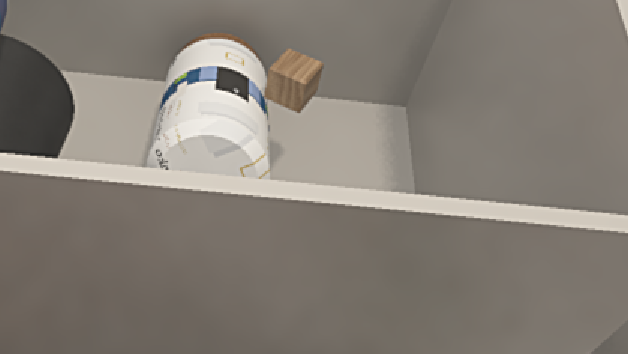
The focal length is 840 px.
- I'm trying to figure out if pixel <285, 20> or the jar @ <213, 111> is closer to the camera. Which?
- the jar @ <213, 111>
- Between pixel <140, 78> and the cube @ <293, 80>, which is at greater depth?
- pixel <140, 78>
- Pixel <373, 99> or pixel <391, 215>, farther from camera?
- pixel <373, 99>
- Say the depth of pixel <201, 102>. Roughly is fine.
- 43 cm
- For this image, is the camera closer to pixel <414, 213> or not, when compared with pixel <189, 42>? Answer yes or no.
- yes
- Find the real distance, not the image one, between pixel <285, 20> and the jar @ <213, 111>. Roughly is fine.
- 13 cm
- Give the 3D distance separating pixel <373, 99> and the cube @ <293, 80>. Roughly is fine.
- 13 cm
